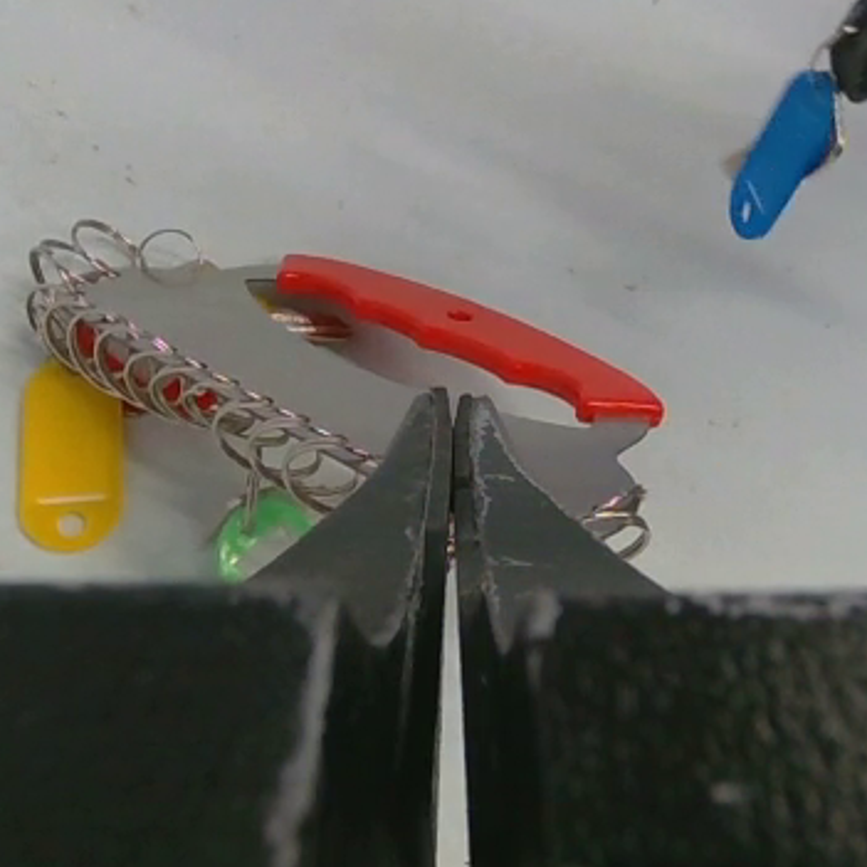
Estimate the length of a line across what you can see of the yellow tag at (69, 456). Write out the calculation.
Physical span: about 2.3 cm
Endpoints: (20, 455), (123, 459)
Apparent span = sqrt((123 - 20)^2 + (459 - 455)^2) = 103 px
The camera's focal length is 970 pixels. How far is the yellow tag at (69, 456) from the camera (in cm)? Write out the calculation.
Distance = focal length * physical span / apparent span = 970 * 2.3 / 103 = 21.7 cm
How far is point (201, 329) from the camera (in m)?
0.217
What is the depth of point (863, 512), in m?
0.280
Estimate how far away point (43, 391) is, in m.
0.234
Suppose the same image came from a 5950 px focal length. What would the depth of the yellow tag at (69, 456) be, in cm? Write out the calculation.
Distance = focal length * physical span / apparent span = 5950 * 2.3 / 103 = 132.9 cm
